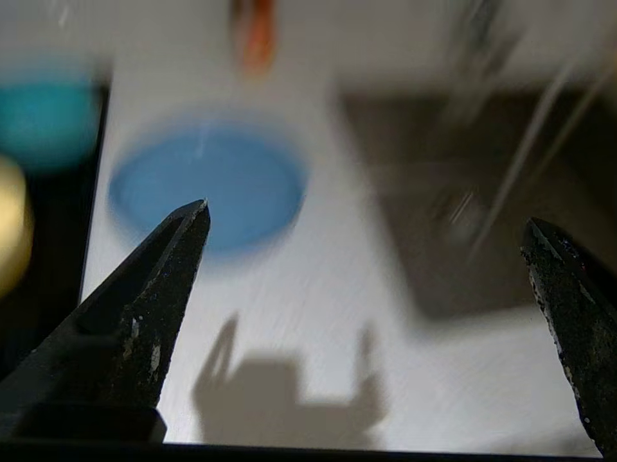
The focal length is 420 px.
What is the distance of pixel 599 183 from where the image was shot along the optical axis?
0.528m

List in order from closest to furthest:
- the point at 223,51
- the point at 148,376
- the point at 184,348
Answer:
the point at 148,376, the point at 184,348, the point at 223,51

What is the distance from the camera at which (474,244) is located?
452 mm

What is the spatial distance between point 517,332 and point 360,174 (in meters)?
0.246

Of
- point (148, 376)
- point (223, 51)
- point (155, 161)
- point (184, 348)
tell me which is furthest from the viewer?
point (223, 51)

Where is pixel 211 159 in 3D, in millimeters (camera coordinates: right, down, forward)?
(-113, -84, 497)

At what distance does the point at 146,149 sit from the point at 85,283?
0.169 meters

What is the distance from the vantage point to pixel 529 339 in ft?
1.255

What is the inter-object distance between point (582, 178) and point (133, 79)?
0.616 meters

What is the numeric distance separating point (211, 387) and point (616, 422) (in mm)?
313

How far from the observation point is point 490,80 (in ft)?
2.218

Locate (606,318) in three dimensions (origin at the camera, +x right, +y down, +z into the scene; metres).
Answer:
(0.059, 0.017, 0.080)

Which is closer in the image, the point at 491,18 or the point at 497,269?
the point at 497,269

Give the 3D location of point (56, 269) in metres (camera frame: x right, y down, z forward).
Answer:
(-0.234, 0.036, 0.398)

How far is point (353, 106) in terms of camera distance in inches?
23.41

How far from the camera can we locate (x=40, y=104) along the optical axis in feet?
1.585

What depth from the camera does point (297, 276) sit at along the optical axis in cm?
41.1

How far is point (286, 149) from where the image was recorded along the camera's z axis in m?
0.486

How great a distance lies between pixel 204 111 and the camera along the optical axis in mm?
556

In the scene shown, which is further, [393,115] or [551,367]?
[393,115]

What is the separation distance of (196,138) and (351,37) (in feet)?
1.186

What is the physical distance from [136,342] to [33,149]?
0.452 metres

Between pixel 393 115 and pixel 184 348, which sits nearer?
pixel 184 348
